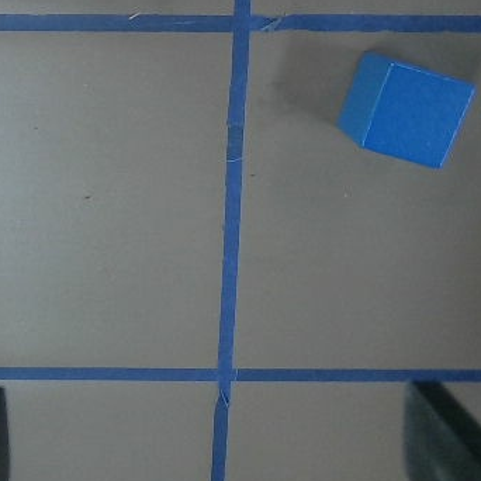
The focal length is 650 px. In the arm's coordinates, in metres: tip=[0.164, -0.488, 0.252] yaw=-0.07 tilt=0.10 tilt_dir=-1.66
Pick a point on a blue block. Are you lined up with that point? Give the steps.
Blue block: pixel (405, 110)
Spot straight below the gripper: (173, 168)
Gap right in the picture ≈ 0.122 m
Gap up in the picture ≈ 0.042 m
Picture right, in the arm's axes = (cos(yaw), sin(yaw)) = (cos(-0.07), sin(-0.07)) = (0.998, -0.070)
Picture up, in the arm's axes = (-sin(yaw), cos(yaw)) = (0.070, 0.998)
Move = gap right × picture right + gap up × picture up = 0.122 × (0.998, -0.070) + 0.042 × (0.070, 0.998) = (0.125, 0.033) m
Goal = tip + move = (0.164, -0.488) + (0.125, 0.033) = (0.289, -0.455) m
Length of the move = √(0.125² + 0.033²) = 0.129 m
Lined up (within 0.02 m)? 0.129 ≥ 0.02, so no
